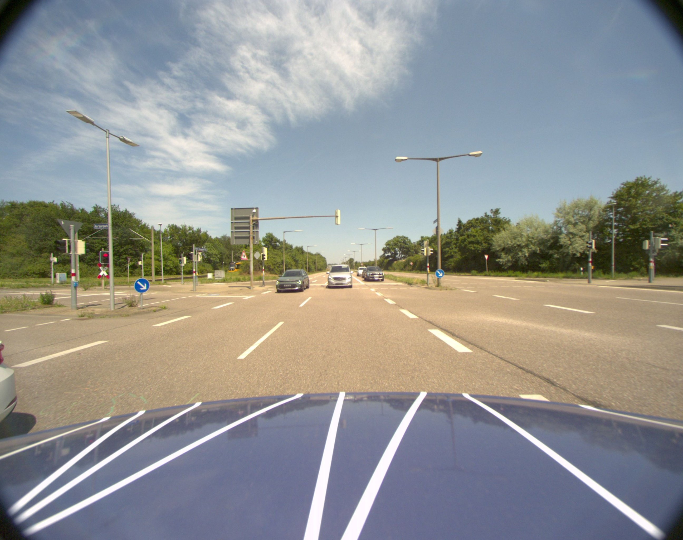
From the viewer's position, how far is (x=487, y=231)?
1470 inches

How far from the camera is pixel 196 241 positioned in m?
65.9

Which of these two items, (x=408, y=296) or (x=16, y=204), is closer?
(x=408, y=296)

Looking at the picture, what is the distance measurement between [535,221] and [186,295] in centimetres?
4013

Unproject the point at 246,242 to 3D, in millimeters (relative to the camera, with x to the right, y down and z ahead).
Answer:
(-7840, -2461, 19594)

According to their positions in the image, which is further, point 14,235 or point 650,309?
point 14,235

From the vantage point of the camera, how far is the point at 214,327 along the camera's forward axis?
7142 millimetres

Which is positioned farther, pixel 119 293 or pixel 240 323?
pixel 119 293

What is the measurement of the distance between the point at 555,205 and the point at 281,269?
1799 inches

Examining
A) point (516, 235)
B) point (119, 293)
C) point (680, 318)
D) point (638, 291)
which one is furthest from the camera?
point (516, 235)

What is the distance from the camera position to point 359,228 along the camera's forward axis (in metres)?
46.1

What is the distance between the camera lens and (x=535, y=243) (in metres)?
33.0

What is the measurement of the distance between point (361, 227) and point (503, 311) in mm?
39116

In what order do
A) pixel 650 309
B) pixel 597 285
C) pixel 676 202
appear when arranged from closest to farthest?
pixel 650 309 → pixel 597 285 → pixel 676 202

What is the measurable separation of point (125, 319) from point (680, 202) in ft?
140

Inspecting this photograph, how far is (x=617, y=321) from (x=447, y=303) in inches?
184

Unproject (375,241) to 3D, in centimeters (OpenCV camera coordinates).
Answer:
(630, -596, 4582)

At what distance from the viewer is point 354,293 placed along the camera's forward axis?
1483 centimetres

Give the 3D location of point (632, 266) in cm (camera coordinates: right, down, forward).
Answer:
(2887, -63, 2389)

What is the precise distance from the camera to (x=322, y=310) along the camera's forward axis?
376 inches

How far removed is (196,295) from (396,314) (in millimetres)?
14193

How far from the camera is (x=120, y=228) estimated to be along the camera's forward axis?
143 feet

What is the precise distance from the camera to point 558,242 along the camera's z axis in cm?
2915
